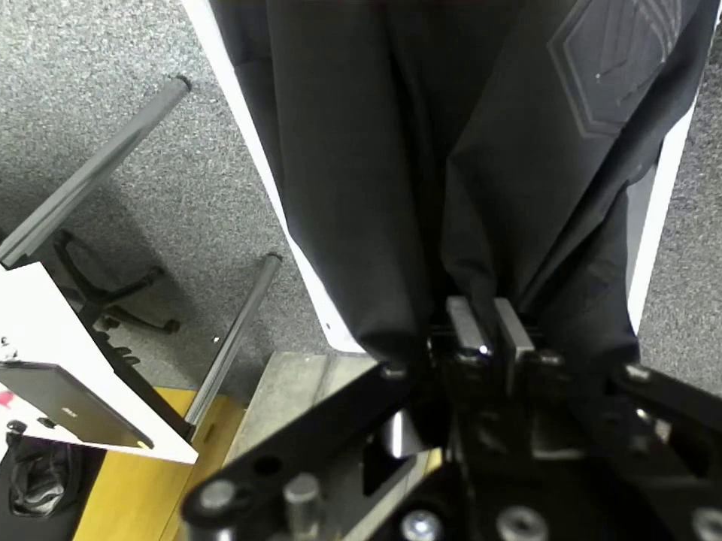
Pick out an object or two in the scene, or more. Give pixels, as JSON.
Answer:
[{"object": "black garment", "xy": [356, 164]}]

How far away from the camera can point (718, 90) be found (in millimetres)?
1055

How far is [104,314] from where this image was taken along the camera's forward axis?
2.21 m

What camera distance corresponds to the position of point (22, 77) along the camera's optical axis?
1.52 metres

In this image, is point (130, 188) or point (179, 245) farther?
point (179, 245)

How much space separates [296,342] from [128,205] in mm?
857

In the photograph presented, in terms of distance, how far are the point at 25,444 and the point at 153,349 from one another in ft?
2.69

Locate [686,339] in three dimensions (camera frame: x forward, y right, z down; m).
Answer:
(1.612, 1.041, 0.220)

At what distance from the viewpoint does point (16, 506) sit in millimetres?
1859

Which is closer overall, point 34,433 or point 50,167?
point 34,433

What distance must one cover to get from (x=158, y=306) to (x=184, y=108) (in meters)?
1.11

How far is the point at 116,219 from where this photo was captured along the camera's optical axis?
6.254 feet

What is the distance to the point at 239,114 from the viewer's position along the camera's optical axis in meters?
0.49

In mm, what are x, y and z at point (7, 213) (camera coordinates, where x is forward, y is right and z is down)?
(2059, -1378, -222)

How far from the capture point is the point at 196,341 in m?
2.45

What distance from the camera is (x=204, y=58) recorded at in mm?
1317

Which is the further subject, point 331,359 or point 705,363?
point 331,359

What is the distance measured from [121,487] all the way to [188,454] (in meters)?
1.44
